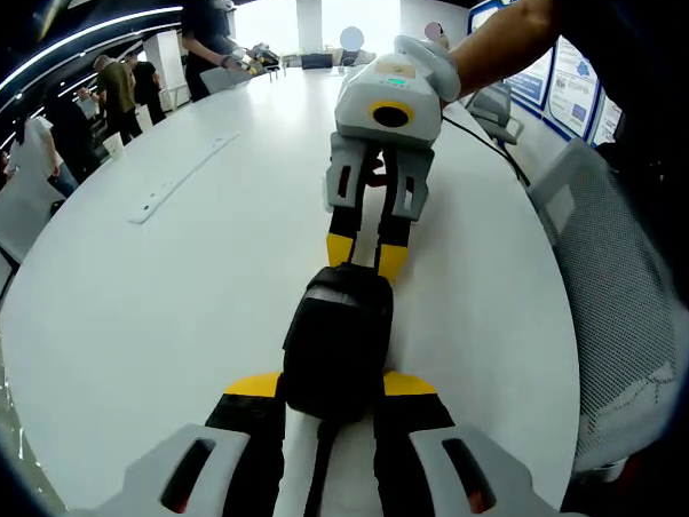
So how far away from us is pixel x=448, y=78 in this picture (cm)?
12.7 cm
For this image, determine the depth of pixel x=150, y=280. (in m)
0.209 m
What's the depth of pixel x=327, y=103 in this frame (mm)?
597 mm
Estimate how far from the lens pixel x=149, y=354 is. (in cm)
15.9 cm
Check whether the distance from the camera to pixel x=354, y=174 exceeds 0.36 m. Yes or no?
no
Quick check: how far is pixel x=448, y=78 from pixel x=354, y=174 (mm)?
109 mm
